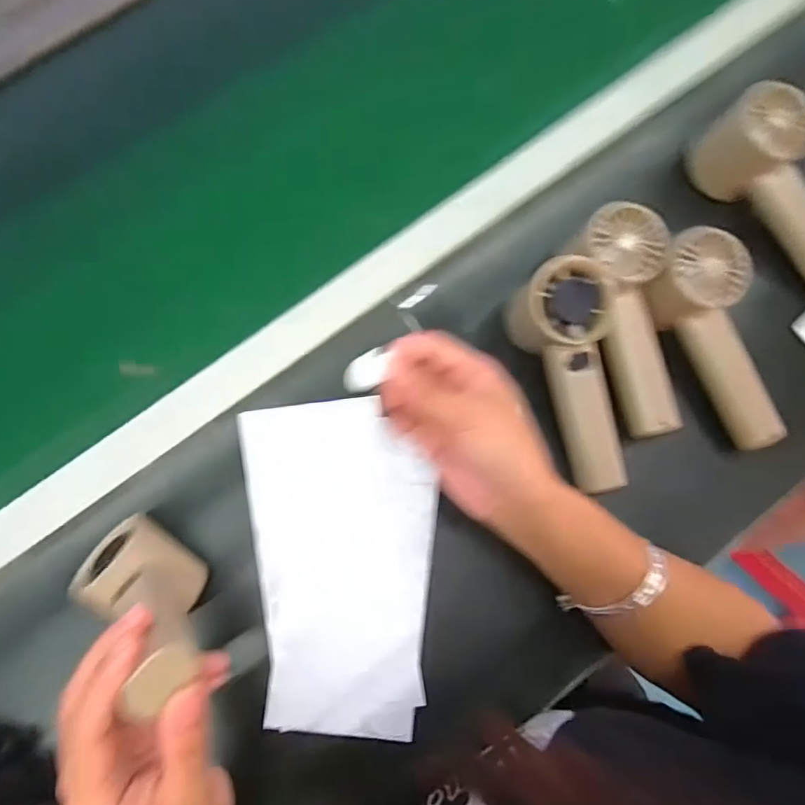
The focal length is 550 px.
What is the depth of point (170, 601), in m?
0.258
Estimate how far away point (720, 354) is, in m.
0.374
